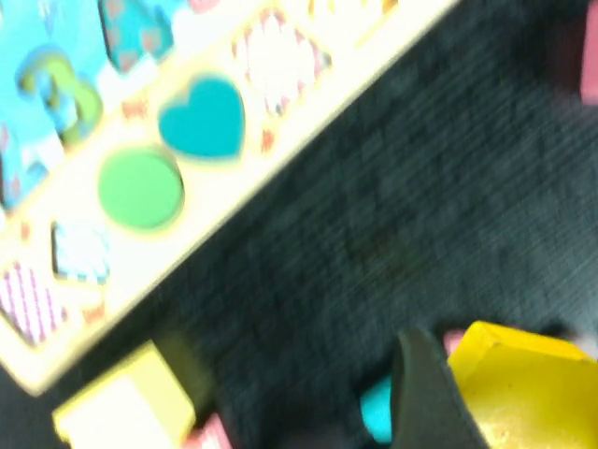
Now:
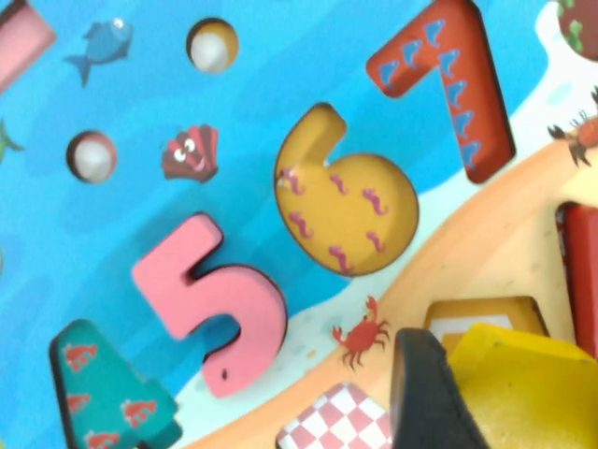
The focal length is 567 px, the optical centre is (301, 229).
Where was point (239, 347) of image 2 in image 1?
out of view
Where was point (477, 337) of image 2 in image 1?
moved
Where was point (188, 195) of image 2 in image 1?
out of view
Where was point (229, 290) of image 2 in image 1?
out of view
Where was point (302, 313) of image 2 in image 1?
out of view
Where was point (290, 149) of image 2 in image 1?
out of view
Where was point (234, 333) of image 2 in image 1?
out of view
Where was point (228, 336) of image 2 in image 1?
out of view
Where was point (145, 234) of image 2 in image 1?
out of view
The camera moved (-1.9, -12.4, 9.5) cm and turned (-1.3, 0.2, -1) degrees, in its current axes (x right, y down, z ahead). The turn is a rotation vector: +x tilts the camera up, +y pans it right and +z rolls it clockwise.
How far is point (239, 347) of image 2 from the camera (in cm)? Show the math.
Same point in image 1: out of view, so can't triangulate
Depth by eye ≈ 11.7 cm
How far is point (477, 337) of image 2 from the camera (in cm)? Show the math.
Same point in image 1: it moved, so can't triangulate
Depth by eye ≈ 11.0 cm
